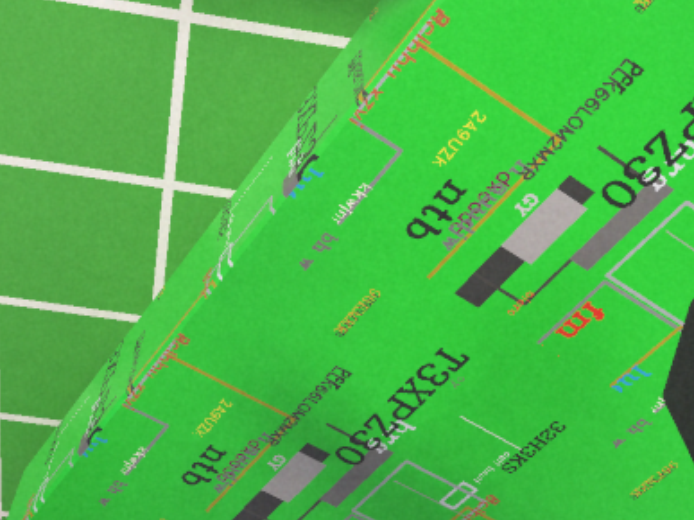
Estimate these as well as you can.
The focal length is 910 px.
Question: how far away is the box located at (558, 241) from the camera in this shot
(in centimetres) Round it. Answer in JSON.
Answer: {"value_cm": 14}

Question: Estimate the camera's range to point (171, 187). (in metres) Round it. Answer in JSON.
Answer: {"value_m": 0.17}

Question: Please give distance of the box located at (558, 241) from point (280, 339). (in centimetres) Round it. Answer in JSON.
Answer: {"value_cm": 5}

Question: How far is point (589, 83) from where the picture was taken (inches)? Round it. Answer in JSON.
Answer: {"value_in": 5}

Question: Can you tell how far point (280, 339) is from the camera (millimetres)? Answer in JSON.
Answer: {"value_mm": 153}

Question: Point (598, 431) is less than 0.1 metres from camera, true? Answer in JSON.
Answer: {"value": false}

